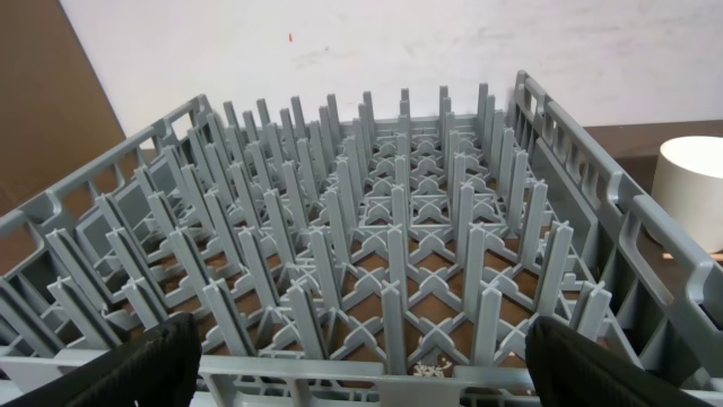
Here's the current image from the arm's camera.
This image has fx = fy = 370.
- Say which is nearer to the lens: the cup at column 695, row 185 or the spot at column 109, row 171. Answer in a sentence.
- The cup at column 695, row 185 and the spot at column 109, row 171 differ in depth, and the closer of them is the cup at column 695, row 185.
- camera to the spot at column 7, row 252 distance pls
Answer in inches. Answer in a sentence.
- From where the picture was taken, the spot at column 7, row 252 is about 12.4 inches away.
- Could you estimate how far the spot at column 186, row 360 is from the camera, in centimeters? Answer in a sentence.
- From where the picture was taken, the spot at column 186, row 360 is about 8.9 centimeters away.
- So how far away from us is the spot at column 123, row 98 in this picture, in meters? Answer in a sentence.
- The z-distance from the camera to the spot at column 123, row 98 is 0.631 meters.
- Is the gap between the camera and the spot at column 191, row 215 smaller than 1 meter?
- Yep
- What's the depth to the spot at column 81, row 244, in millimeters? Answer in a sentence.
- Measured from the camera, the spot at column 81, row 244 is 363 millimeters away.
